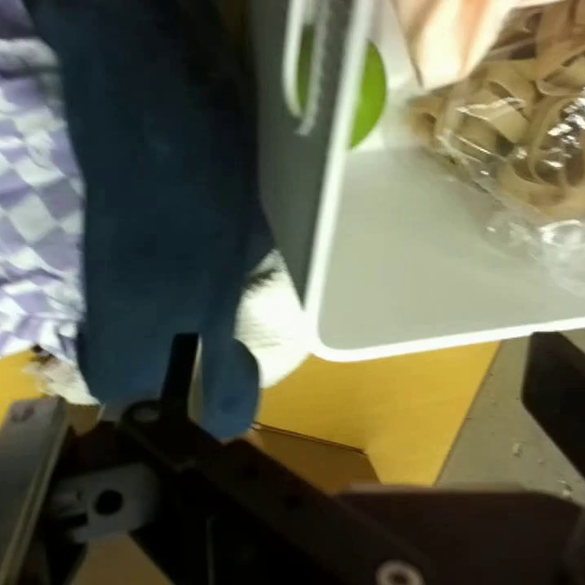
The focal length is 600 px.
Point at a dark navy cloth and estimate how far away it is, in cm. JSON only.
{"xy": [158, 106], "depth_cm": 21.7}
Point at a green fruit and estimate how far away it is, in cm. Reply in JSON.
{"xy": [374, 75], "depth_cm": 27.7}
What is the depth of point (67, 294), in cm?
26.8
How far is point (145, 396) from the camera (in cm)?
26.2
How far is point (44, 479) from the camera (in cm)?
9.5
